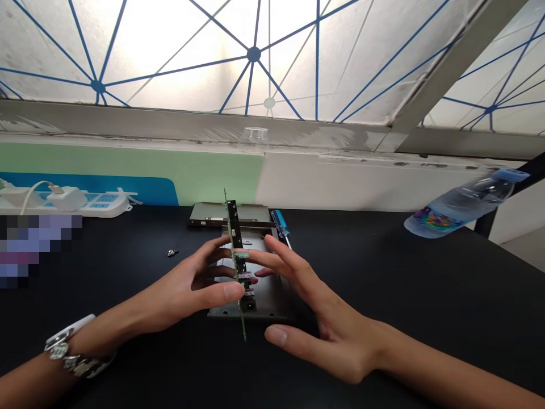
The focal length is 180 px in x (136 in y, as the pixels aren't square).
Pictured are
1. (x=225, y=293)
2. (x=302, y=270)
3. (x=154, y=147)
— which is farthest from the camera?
(x=154, y=147)

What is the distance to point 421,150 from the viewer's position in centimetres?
54.9

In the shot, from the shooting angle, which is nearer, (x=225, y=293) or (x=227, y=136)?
(x=225, y=293)

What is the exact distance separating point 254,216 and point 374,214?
1.169 ft

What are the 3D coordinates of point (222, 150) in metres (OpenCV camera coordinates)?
(-0.094, -0.136, 0.323)

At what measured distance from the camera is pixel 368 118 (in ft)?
1.38

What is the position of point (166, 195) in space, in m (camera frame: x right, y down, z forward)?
(-0.244, -0.028, 0.374)

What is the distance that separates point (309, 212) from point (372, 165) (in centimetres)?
20.6

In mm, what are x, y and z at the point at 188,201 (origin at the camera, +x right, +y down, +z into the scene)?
(-202, -11, 400)

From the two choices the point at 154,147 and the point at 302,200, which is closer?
the point at 154,147

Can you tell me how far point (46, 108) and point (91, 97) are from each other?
63.3 cm

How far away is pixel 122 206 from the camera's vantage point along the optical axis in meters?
0.32

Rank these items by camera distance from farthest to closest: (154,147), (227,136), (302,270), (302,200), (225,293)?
(302,200) → (227,136) → (154,147) → (302,270) → (225,293)

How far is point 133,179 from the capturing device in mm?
330

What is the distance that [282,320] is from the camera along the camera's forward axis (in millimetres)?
227

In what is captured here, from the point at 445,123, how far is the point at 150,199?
0.75 m

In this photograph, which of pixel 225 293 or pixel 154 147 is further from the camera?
pixel 154 147

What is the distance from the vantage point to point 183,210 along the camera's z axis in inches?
16.11

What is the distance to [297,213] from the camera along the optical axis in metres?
0.53

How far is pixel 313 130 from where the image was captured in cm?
39.9

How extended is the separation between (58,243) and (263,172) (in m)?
0.52

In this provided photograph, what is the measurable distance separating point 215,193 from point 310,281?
31.3cm

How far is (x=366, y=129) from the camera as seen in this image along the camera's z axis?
1.418 ft
